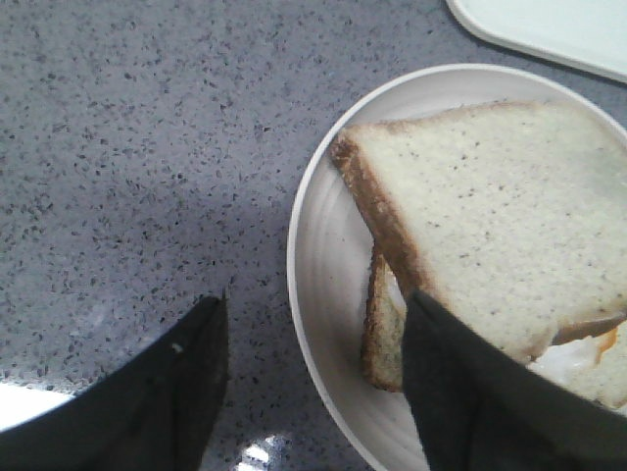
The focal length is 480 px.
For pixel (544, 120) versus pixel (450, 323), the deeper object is pixel (544, 120).
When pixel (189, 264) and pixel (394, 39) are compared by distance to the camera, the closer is pixel (189, 264).
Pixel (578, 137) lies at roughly 23.0 cm from the camera.
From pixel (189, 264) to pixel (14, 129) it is 9.3 cm.
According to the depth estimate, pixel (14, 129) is 20.4 cm from the camera.
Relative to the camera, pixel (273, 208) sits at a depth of 21.9 cm.
